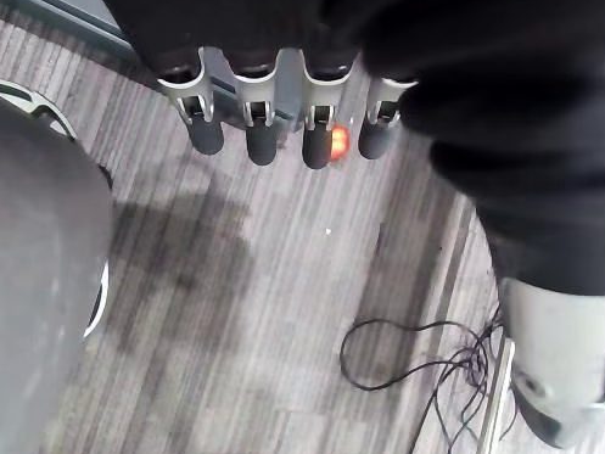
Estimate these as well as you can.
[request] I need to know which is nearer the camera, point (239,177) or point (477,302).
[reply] Point (239,177).
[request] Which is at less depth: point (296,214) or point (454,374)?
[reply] Point (296,214).
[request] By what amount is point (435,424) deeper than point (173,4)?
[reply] About 71 centimetres.
